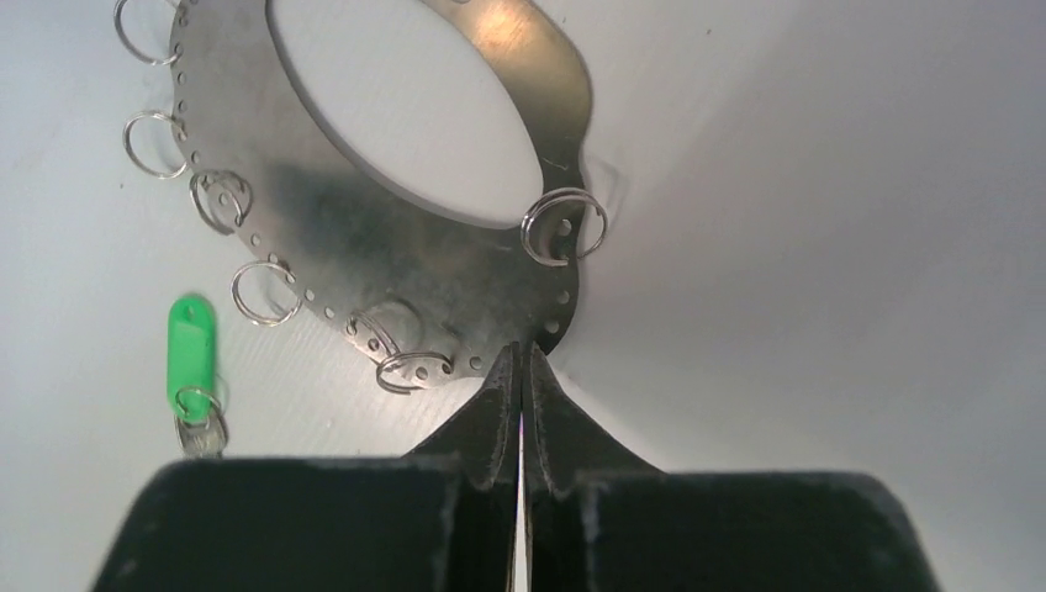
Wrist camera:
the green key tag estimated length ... 0.052 m
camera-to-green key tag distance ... 0.201 m
